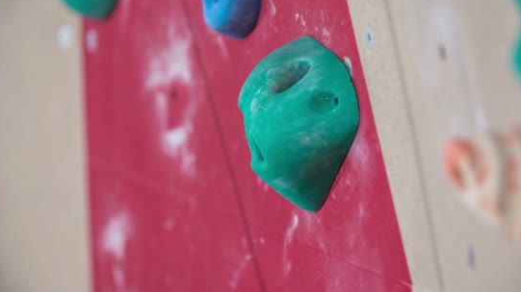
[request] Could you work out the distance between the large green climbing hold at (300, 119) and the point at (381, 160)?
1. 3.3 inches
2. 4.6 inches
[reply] 1
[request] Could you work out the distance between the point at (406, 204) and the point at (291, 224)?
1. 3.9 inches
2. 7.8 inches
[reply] 2
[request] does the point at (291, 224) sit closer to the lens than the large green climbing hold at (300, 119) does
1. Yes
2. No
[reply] 2
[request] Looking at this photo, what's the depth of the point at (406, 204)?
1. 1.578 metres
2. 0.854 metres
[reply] 2
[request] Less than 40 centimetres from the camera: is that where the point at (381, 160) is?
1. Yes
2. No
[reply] 2
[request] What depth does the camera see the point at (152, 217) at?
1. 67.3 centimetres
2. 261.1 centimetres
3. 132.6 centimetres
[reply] 3
